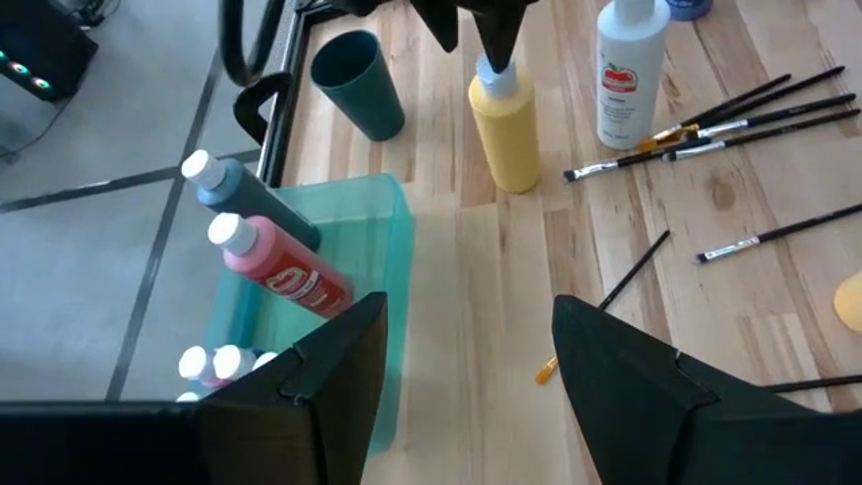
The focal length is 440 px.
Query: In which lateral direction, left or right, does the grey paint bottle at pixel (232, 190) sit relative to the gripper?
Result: Left.
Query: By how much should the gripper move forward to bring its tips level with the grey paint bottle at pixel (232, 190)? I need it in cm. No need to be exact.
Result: Roughly 27 centimeters.
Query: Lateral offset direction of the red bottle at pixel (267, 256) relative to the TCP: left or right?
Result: Left.
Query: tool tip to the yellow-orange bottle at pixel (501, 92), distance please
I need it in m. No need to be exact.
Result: Roughly 0.26 meters.
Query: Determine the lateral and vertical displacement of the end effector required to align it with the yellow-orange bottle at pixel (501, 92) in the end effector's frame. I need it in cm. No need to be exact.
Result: 4 centimeters to the right, 5 centimeters up.
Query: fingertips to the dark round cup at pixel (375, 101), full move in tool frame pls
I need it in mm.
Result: 75 millimeters to the left, 42 millimeters up, 399 millimeters forward.
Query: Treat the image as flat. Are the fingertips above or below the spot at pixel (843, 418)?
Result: Above.
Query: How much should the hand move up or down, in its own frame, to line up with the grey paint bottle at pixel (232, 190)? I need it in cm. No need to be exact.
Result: 3 centimeters down.
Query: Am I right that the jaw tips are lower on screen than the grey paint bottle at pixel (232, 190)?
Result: Yes.
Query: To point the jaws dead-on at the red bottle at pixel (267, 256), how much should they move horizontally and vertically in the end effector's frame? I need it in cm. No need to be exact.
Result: 14 centimeters to the left, 7 centimeters down.
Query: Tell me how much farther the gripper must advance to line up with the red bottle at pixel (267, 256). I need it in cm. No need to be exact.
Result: Roughly 21 centimeters.
